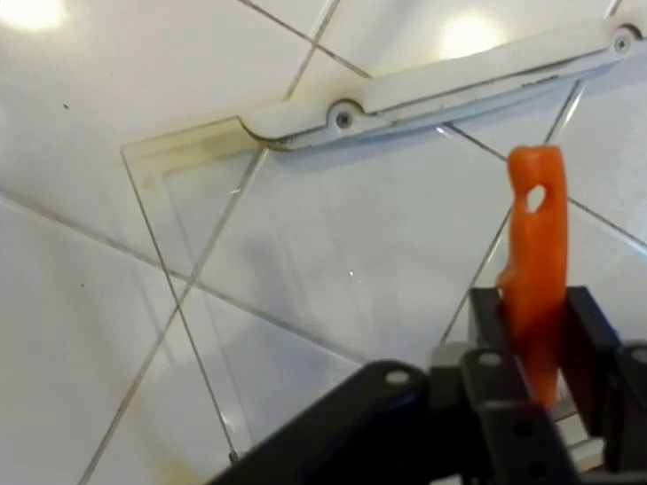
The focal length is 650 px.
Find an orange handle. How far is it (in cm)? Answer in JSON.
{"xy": [531, 280], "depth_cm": 15.8}
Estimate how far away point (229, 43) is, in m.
0.261
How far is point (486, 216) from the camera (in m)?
0.297
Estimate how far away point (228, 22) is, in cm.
26.0
